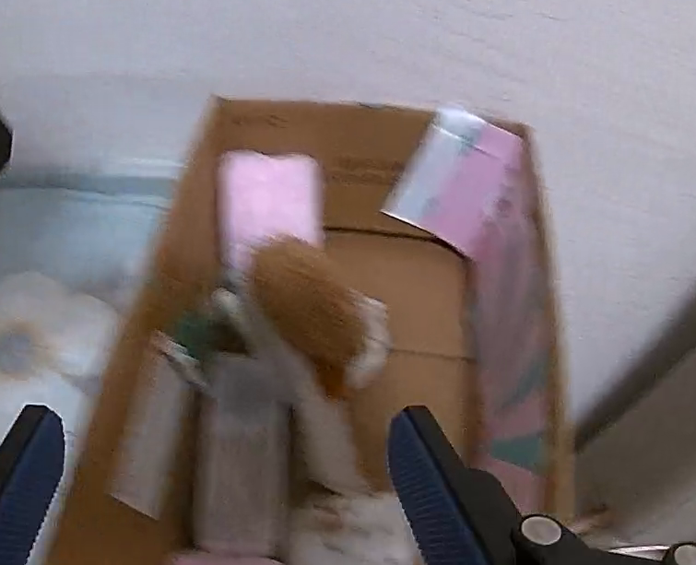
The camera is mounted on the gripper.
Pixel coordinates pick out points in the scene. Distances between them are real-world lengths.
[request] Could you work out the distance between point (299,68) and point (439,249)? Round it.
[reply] Around 14 cm
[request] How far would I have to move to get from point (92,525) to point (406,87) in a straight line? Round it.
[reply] Around 25 cm
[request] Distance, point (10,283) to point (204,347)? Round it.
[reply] Around 18 cm
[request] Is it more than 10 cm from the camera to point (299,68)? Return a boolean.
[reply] True
